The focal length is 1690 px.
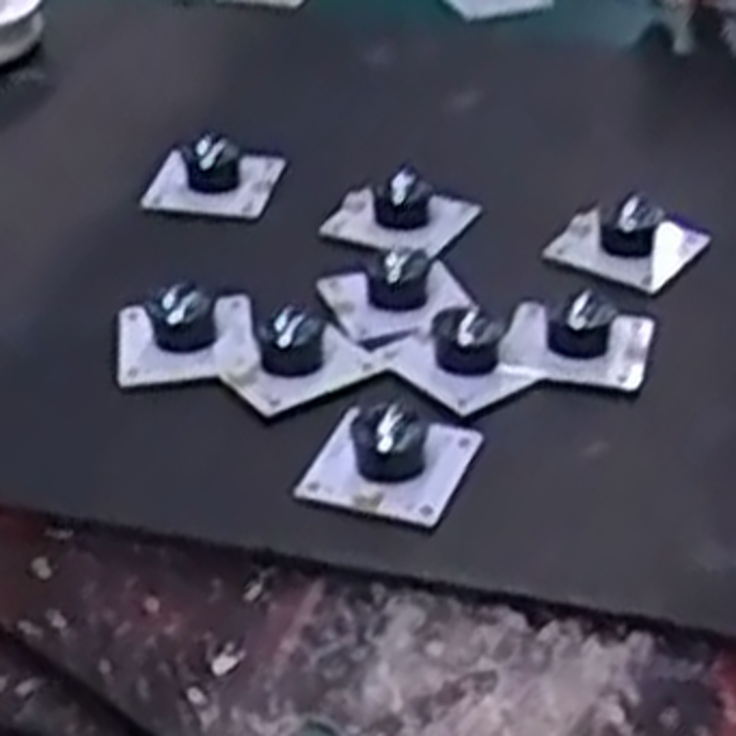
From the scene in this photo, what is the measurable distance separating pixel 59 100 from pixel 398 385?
266mm

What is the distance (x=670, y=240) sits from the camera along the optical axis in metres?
0.590

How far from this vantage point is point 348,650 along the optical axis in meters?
0.439

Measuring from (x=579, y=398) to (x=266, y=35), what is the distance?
0.334 metres

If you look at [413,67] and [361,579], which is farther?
[413,67]

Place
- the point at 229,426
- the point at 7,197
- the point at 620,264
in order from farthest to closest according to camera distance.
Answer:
the point at 7,197, the point at 620,264, the point at 229,426

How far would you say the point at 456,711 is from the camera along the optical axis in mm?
421

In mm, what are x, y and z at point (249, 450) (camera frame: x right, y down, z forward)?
(-35, 24, 504)

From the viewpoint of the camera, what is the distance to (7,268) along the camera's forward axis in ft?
2.007

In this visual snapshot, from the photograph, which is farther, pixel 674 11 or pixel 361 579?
pixel 674 11

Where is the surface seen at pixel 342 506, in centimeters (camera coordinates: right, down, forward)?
(-0.7, 3.9, 47.6)

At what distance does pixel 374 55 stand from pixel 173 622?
0.369m

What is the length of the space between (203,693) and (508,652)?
0.262 feet

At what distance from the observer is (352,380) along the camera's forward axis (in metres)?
0.530

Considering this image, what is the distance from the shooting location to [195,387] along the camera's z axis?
1.729ft

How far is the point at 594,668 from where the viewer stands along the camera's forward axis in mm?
432

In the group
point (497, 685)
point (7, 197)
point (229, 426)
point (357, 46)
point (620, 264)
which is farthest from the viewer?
point (357, 46)

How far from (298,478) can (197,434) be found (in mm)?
41

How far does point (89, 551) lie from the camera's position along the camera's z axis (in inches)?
18.58

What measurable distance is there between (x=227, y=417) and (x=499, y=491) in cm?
8.9

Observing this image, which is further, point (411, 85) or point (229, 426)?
point (411, 85)

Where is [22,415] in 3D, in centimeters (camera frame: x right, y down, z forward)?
(-10.4, 1.4, 51.0)

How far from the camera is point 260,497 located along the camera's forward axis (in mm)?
484
